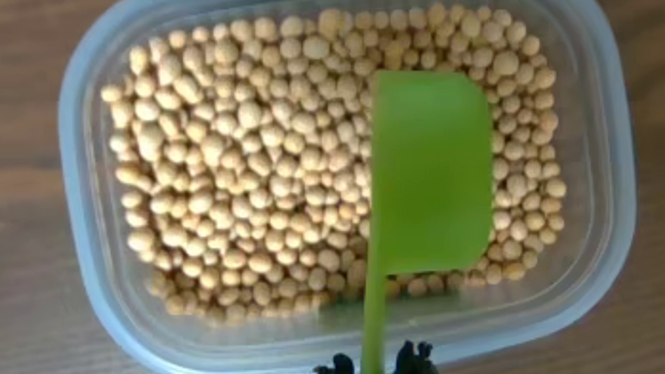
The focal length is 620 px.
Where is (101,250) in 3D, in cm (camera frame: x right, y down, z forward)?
(-6.4, 1.8, 17.4)

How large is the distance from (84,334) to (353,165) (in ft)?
0.427

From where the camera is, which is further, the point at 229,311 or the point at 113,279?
the point at 229,311

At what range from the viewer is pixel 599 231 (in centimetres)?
18.0

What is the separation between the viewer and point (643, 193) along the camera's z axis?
0.250 metres

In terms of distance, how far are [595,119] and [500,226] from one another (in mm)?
46

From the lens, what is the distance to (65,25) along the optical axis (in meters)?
0.242

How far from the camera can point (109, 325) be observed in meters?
0.171

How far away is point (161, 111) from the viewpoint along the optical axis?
18.5 centimetres

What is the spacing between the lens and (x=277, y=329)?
192mm

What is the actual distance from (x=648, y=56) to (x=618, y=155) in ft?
0.319

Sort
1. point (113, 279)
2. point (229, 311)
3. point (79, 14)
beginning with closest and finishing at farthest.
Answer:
point (113, 279)
point (229, 311)
point (79, 14)

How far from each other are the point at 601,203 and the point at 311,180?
0.293 feet

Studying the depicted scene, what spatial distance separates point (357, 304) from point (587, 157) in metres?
0.086

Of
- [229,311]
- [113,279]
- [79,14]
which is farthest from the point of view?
[79,14]

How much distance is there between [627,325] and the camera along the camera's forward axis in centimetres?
25.1

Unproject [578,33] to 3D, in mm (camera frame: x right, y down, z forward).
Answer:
(72, -45, 178)

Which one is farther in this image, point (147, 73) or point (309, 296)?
point (309, 296)

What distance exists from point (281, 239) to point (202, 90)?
0.053 m

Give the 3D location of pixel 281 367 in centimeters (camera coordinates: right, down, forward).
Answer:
(-1.4, 5.1, 17.5)

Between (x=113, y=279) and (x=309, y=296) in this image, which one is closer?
(x=113, y=279)

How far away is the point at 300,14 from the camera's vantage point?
0.619 feet

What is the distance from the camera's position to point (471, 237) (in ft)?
0.392
